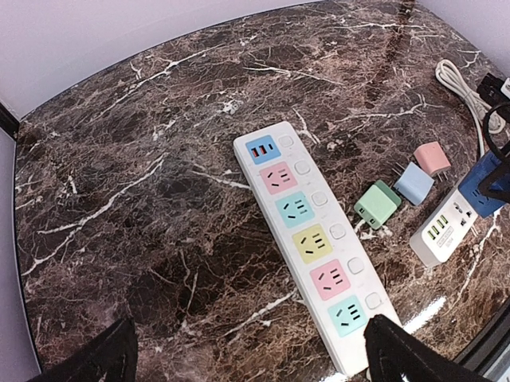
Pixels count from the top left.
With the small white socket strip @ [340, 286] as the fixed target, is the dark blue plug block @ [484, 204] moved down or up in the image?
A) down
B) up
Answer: A)
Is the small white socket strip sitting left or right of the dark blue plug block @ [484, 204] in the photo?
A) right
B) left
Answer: B)
